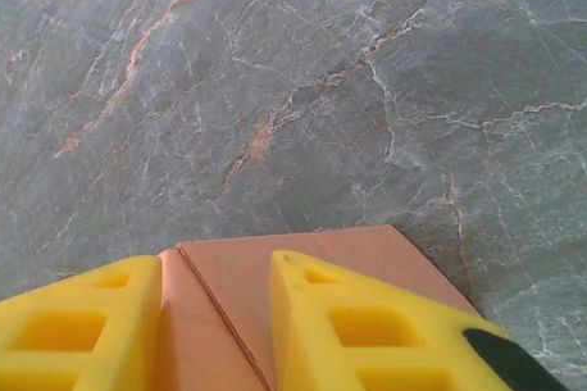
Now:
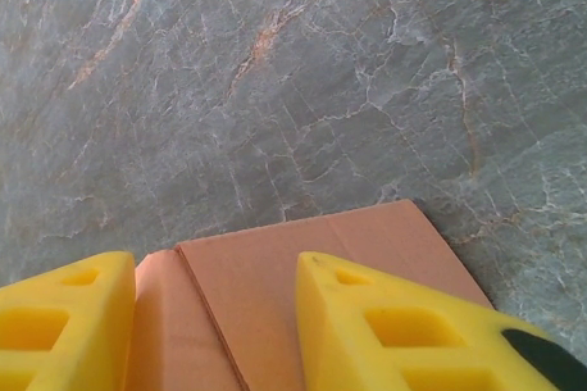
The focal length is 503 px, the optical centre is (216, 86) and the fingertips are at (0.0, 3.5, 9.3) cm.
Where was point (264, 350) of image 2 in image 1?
out of view
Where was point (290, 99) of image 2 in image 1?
[285, 204]
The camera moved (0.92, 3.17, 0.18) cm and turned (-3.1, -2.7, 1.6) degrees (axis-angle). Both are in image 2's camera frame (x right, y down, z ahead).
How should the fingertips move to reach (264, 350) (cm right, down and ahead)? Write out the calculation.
In image 1: out of view, so can't triangulate
Depth by eye: about 9.0 cm
Right of the camera = (x - centre x) * depth / focal length = (264 - 216) * 9.0 / 503 = 0.9 cm
Down from the camera = (y - centre y) * depth / focal length = (350 - 86) * 9.0 / 503 = 4.7 cm
From the fingertips = (right, down, depth) - fingertips = (0.9, 4.7, 9.0) - (0.0, 3.5, 9.3) = (0.9, 1.2, -0.3) cm
Is that point where the fingertips would close? yes
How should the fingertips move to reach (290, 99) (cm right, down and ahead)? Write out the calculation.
In image 1: (285, 204)
Lens distortion: small
Without the rotation = (285, 204) rotated by (3.1, 2.7, -1.6) degrees = (311, 174)
Shift in y = 174 - 99 = 75 px
Pixels from centre = 174 - 86 = 88 px
Depth = (focal length * move down - pixels from centre * move ahead) / shift = (503 * 3.17 - 88 * 0.18) / 75 = (1594.51 - 15.84) / 75 = 1578.67 / 75 = 21.0 cm
Right of the camera = (x - centre x) * depth / focal length = (290 - 216) * 21.0 / 503 = 3.1 cm
Down from the camera = (y - centre y) * depth / focal length = (99 - 86) * 21.0 / 503 = 0.5 cm
From the fingertips = (right, down, depth) - fingertips = (3.1, 0.5, 21.0) - (0.0, 3.5, 9.3) = (3.1, -3.0, 11.7) cm
Is that point where the fingertips would close? no
